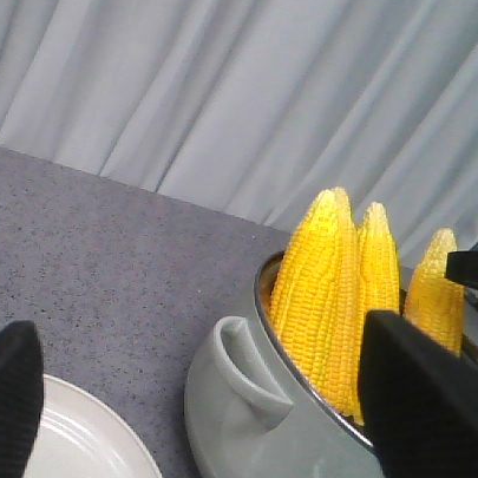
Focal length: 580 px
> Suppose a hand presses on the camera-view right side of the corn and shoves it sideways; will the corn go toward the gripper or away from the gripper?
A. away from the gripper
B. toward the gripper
B.
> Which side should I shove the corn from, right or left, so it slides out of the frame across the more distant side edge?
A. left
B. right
B.
